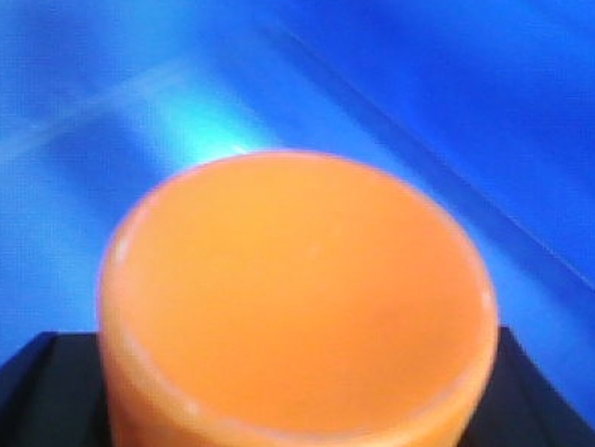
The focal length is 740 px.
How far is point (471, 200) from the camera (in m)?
0.374
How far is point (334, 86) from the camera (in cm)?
43.0
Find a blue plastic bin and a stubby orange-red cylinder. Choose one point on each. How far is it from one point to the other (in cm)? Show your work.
Blue plastic bin: pixel (47, 26), depth ~ 38.0 cm
Stubby orange-red cylinder: pixel (297, 311), depth ~ 8.3 cm
Gap in the image plane ~ 14.1 cm
Depth gap = 38.0 - 8.3 = 29.7 cm
Distance = sqrt(gap in the image plane**2 + depth gap**2) = sqrt(14.1**2 + 29.7**2) = 32.9 cm
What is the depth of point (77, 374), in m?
0.099
